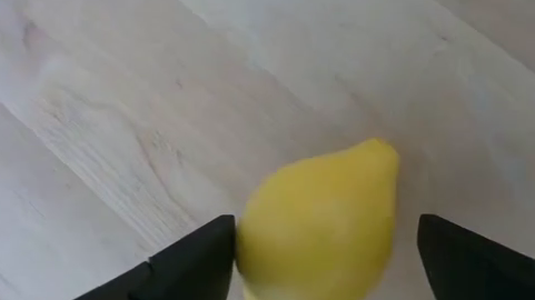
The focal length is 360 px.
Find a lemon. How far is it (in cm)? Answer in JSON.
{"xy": [320, 231], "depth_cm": 9.3}
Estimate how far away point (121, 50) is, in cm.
13.8
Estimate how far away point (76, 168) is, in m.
0.161
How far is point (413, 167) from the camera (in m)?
0.111
